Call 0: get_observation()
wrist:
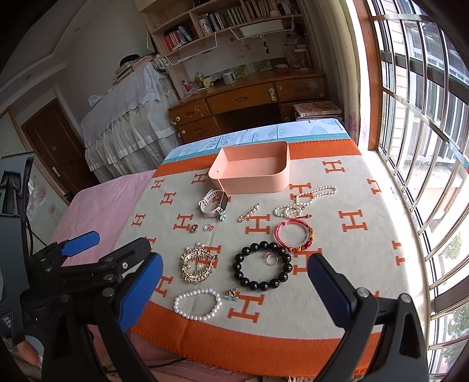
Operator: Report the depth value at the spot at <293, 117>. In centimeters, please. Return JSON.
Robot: {"answer_cm": 108.9}
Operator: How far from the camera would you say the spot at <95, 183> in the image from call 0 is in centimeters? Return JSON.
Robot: {"answer_cm": 214.5}
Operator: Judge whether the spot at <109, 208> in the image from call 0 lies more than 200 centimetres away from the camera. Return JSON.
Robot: {"answer": false}
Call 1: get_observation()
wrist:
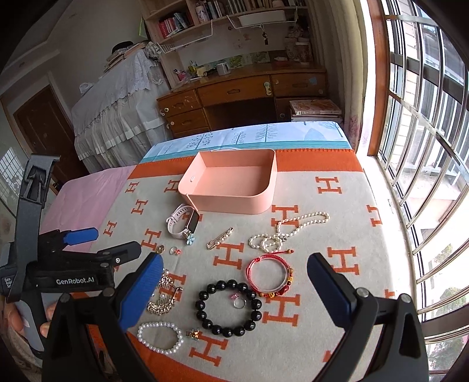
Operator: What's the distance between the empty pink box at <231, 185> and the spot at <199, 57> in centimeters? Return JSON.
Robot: {"answer_cm": 155.7}
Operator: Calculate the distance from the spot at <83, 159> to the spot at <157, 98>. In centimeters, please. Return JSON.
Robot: {"answer_cm": 152.7}
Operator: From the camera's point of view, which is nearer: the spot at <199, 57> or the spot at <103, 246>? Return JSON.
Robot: {"answer": "spot at <103, 246>"}
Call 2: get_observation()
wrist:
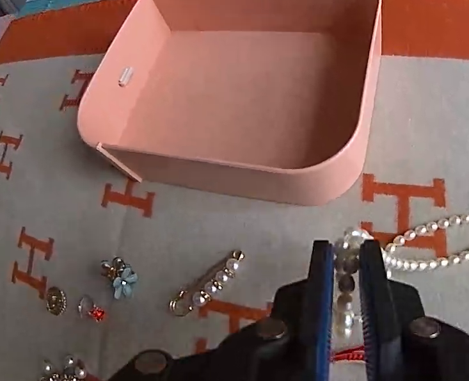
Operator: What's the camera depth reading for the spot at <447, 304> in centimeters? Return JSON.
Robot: {"answer_cm": 16.7}
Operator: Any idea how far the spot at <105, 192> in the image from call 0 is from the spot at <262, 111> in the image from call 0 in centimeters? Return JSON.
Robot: {"answer_cm": 136.5}
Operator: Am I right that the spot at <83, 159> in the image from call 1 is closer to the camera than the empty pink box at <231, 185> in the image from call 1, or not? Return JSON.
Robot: {"answer": false}
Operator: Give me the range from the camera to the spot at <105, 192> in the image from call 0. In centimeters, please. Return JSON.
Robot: {"answer_cm": 103.5}
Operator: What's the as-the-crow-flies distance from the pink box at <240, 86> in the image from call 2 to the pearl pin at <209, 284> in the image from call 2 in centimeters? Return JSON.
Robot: {"answer_cm": 13.1}
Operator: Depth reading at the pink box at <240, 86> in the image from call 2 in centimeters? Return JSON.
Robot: {"answer_cm": 25.9}
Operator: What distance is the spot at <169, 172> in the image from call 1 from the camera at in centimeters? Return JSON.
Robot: {"answer_cm": 47.0}
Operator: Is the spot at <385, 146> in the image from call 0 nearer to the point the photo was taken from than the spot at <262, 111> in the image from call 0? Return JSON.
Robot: {"answer": true}
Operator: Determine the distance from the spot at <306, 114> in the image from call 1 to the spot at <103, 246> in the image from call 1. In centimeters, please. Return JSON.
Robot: {"answer_cm": 94.1}
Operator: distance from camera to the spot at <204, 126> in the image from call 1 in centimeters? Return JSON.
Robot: {"answer_cm": 124.7}
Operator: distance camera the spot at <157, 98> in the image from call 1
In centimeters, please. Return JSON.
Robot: {"answer_cm": 109.6}
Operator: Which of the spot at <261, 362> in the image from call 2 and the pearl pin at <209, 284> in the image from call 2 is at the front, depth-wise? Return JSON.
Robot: {"answer": "spot at <261, 362> in the image from call 2"}
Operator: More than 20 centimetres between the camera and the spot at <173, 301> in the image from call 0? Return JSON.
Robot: {"answer": true}
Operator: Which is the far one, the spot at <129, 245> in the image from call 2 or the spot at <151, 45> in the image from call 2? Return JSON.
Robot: {"answer": "spot at <151, 45> in the image from call 2"}
